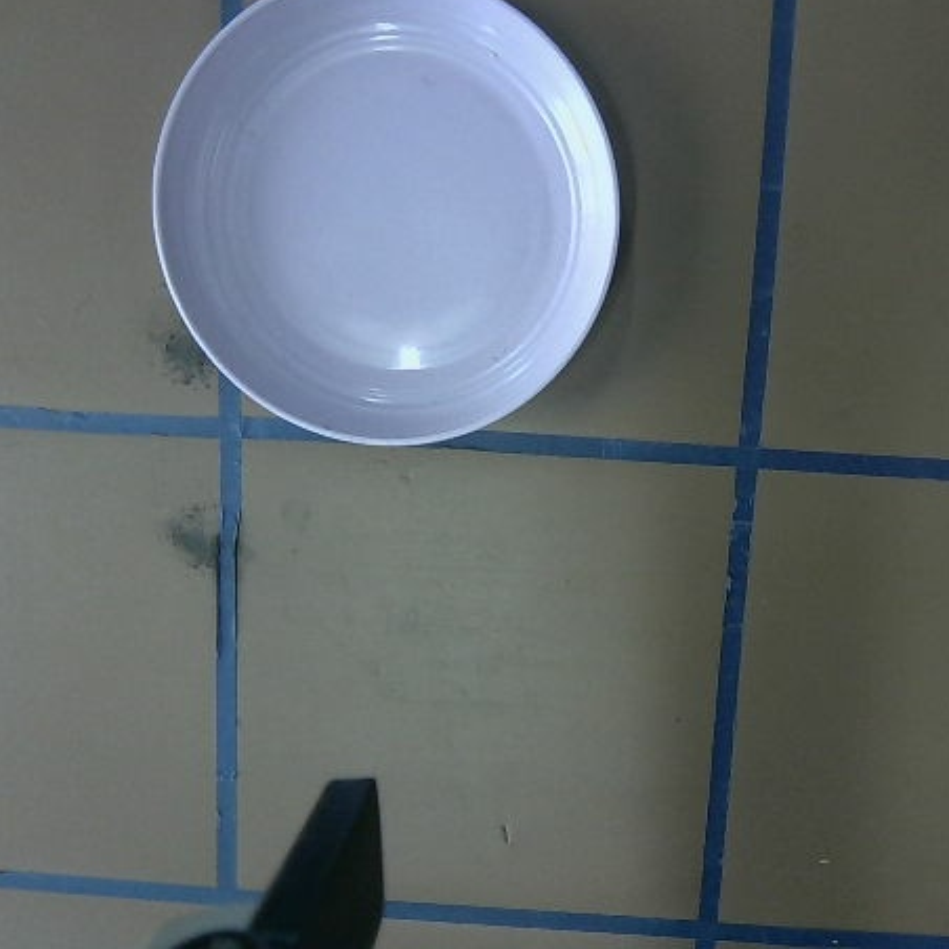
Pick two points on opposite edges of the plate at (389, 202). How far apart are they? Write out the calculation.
Real size ≈ 19.7 cm
Opposite edges: (154, 205), (618, 205)
Size in pixels = 618 - 154 = 464 px
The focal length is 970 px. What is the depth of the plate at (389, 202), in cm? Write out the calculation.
Distance from the camera = focal length × real size / size in pixels = 970 × 19.7 / 464 = 41.2 cm
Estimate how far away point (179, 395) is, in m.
0.450
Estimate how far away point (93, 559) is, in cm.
46.2
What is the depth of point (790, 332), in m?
0.440
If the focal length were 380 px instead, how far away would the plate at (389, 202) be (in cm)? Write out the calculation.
Distance from the camera = focal length × real size / size in pixels = 380 × 19.7 / 464 = 16.1 cm
